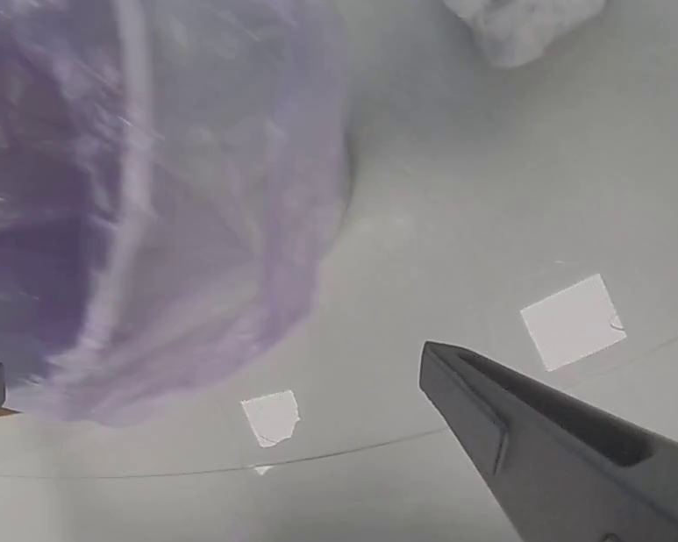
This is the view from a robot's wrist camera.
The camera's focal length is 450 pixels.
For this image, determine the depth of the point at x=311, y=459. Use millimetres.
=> 388mm
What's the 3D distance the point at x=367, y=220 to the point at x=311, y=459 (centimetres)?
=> 20.5cm
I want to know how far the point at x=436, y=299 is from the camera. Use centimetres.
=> 33.3cm
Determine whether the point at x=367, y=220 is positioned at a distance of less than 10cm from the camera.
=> no
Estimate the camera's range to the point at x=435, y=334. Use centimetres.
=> 33.7cm
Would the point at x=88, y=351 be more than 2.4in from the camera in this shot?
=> yes
